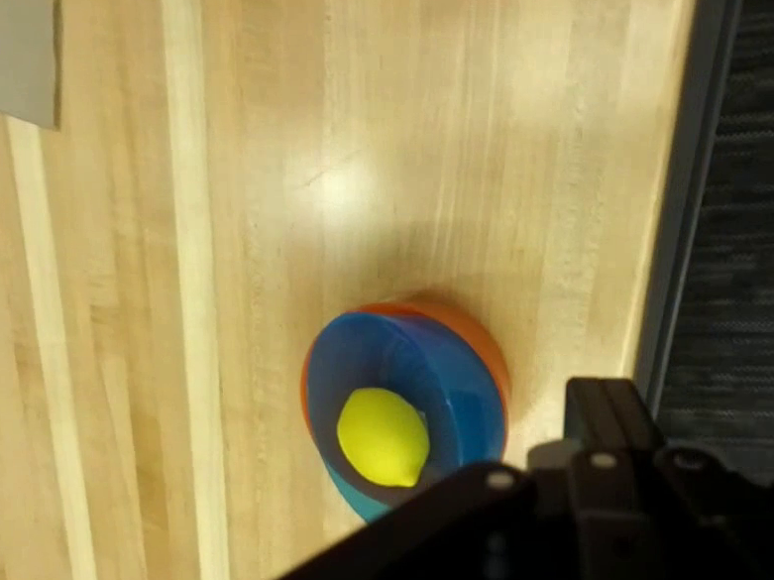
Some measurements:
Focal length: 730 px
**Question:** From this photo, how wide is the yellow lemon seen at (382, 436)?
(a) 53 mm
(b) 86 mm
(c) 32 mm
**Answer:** a

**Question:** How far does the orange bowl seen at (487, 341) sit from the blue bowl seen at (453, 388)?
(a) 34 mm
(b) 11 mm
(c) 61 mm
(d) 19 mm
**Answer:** c

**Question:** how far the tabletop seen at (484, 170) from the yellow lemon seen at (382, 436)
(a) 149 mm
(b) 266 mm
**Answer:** a

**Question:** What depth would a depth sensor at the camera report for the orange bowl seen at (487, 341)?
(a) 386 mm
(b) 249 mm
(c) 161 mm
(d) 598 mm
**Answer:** a

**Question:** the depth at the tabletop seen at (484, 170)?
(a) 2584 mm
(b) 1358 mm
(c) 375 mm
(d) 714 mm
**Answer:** c

